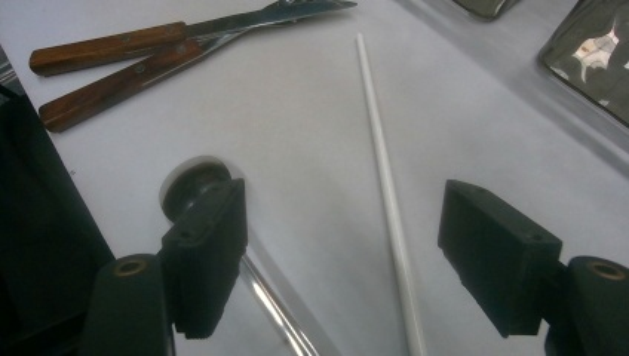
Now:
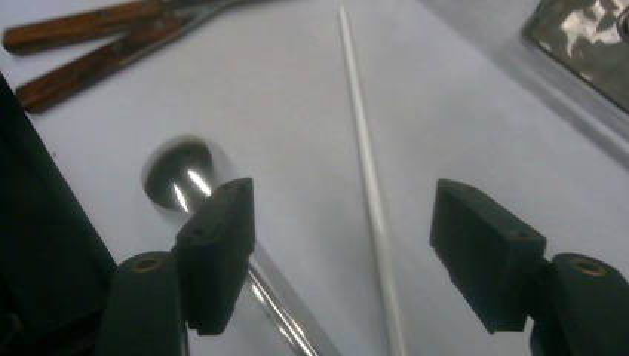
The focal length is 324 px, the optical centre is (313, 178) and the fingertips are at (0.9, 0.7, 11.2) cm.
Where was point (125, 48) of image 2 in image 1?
[148, 70]
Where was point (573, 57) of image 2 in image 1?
[588, 84]
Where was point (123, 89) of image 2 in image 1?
[144, 110]
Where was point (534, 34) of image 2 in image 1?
[549, 63]
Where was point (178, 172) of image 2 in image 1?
[196, 192]
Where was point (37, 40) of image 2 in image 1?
[63, 62]
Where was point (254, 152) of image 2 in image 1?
[273, 172]
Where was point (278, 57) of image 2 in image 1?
[297, 80]
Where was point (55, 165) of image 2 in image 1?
[73, 183]
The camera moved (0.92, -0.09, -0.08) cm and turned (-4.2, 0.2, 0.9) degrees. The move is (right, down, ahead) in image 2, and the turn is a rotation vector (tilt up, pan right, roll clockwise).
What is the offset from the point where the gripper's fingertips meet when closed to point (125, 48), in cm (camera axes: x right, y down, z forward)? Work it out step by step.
Same point in image 1: (148, 70)
Lens distortion: small
Corrected for the turn = (148, 70) rotated by (4.2, -0.2, -0.9) degrees = (140, 45)
Parallax in x = 140 - 125 = 15 px
Pixels from centre = 140 - 313 = -173 px
Depth = (focal length * move right - pixels from centre * move ahead) / parallax = (324 * 0.92 - (-173) * (-0.08)) / 15 = (298.08 - 13.84) / 15 = 284.24 / 15 = 18.9 cm
Right of the camera: about -11.1 cm
Down from the camera: about -7.7 cm
From the fingertips = (right, down, depth) - fingertips = (-11.1, -7.7, 18.9) - (0.9, 0.7, 11.2) = (-12.0, -8.4, 7.7) cm
Between the fingers? no
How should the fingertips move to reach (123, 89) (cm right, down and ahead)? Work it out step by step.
Same point in image 1: (144, 110)
Lens distortion: small
Corrected for the turn = (144, 110) rotated by (4.2, -0.2, -0.9) degrees = (138, 87)
Parallax in x = 138 - 123 = 15 px
Pixels from centre = 138 - 313 = -175 px
Depth = (focal length * move right - pixels from centre * move ahead) / parallax = (324 * 0.92 - (-175) * (-0.08)) / 15 = (298.08 - 14) / 15 = 284.08 / 15 = 18.9 cm
Right of the camera = (x - centre x) * depth / focal length = (123 - 313) * 18.9 / 324 = -11.1 cm
Down from the camera = (y - centre y) * depth / focal length = (89 - 178) * 18.9 / 324 = -5.2 cm
From the fingertips = (right, down, depth) - fingertips = (-11.1, -5.2, 18.9) - (0.9, 0.7, 11.2) = (-12.0, -5.9, 7.7) cm
Between the fingers? no
